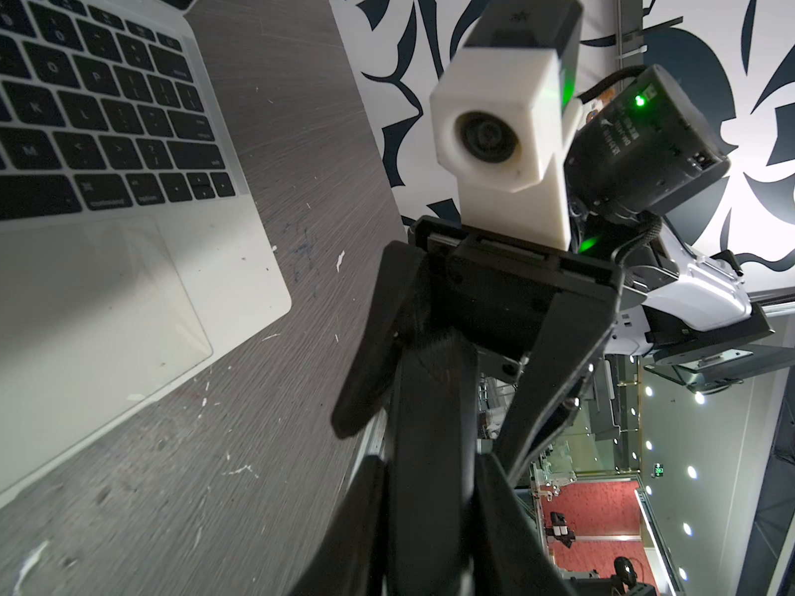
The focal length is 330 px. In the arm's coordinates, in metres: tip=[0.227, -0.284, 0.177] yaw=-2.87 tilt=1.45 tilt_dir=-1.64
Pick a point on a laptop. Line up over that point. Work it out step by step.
Laptop: at (107, 267)
Going straight down, the gripper lands at: (52, 517)
Gap right in the image ≈ -0.041 m (measured in the arm's xy plane; from this camera angle, the point appears right of the landing spot)
Gap up in the image ≈ 0.094 m
Image right, in the arm's axes = (cos(yaw), sin(yaw)) = (cos(-2.87), sin(-2.87)) = (-0.963, -0.268)
Image up, in the arm's axes = (-sin(yaw), cos(yaw)) = (0.268, -0.963)
Move = gap right × image right + gap up × image up = -0.041 × (-0.963, -0.268) + 0.094 × (0.268, -0.963) = (0.065, -0.080) m
Goal = tip + move = (0.227, -0.284) + (0.065, -0.080) = (0.292, -0.364) m
Length of the move = √(0.065² + (-0.080)²) = 0.103 m
Lined up before moving (within 0.02 m)? 0.103 ≥ 0.02, so no
